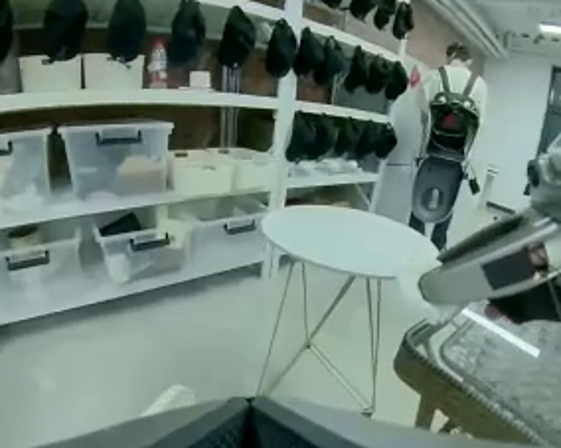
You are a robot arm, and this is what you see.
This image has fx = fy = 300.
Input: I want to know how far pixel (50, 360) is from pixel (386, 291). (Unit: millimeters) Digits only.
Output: 1855
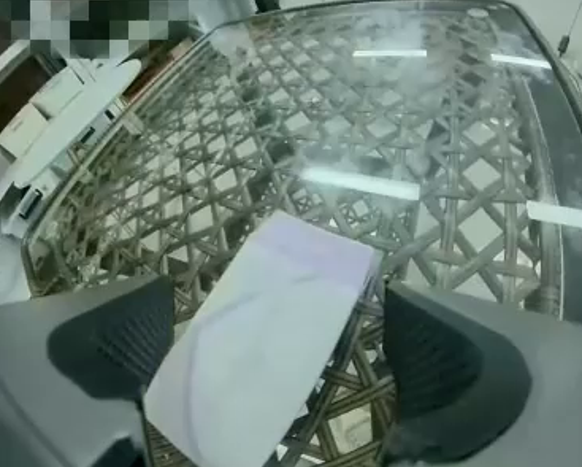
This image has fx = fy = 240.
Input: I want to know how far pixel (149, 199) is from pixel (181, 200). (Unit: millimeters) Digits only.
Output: 48
